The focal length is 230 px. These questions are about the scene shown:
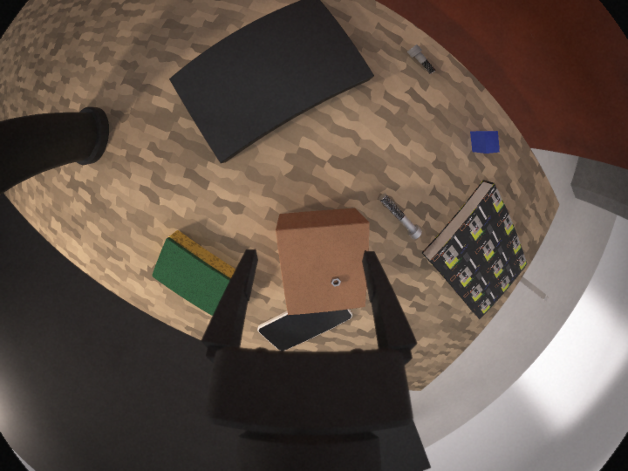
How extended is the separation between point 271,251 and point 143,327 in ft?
1.813

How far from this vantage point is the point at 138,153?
0.237 metres

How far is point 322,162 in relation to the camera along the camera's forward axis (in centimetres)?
26.7

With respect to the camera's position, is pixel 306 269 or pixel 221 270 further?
pixel 221 270

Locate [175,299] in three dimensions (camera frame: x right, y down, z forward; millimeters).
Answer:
(-227, 105, 322)

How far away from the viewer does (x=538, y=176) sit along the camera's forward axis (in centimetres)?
29.2

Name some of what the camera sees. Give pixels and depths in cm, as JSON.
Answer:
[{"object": "box", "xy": [323, 259], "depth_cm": 24.4}, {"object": "sponge", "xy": [192, 272], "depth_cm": 27.0}, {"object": "nut", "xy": [335, 283], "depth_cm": 25.3}, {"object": "bolt", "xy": [401, 217], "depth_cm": 28.5}, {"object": "phone", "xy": [300, 327], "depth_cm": 34.6}, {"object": "cube", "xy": [485, 141], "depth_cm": 23.6}]

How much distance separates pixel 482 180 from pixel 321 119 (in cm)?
26.5

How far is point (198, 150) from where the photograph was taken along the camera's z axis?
9.74 inches

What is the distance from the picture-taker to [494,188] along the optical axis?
0.266 meters

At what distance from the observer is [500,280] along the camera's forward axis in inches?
13.11

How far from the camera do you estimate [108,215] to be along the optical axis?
0.855ft

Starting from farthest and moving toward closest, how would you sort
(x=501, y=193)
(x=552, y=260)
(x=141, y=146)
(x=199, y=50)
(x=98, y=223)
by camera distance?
(x=552, y=260) > (x=501, y=193) > (x=98, y=223) > (x=141, y=146) > (x=199, y=50)

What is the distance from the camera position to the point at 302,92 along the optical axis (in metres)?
0.215

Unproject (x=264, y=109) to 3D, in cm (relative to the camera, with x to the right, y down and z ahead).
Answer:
(-5.3, -13.6, 21.8)

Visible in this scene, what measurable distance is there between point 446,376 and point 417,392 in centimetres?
31.5

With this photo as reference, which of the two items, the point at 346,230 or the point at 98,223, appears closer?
the point at 346,230

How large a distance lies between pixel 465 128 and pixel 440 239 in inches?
6.71
